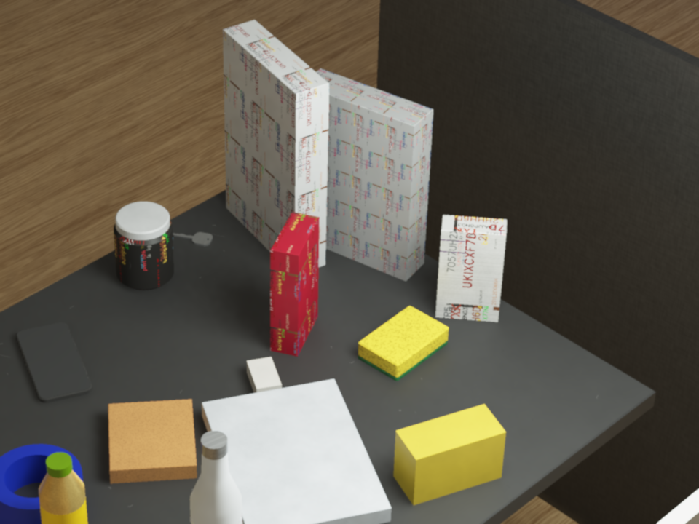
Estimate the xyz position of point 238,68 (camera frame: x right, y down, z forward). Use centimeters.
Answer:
(-15.7, -27.4, 268.9)

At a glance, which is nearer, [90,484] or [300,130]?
[90,484]

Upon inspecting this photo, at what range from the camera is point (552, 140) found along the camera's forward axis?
2866 mm

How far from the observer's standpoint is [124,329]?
2651mm

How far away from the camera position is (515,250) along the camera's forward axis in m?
3.04

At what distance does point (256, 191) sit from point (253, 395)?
1.249 ft

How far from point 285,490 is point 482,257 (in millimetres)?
462

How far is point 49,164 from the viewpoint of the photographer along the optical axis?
4026 mm

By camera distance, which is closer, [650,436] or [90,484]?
[90,484]

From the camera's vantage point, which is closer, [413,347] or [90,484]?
[90,484]

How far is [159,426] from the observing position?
8.072ft

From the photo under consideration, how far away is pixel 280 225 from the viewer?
273.8cm

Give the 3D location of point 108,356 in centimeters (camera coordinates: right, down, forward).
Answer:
(-32.9, 12.9, 260.5)

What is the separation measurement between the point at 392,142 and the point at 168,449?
1.755 ft

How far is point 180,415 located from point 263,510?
0.678ft

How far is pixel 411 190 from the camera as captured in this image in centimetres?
265.2

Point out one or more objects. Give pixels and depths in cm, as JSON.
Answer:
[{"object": "jar", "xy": [143, 246], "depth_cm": 266.6}]

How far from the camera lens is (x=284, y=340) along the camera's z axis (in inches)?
102.48
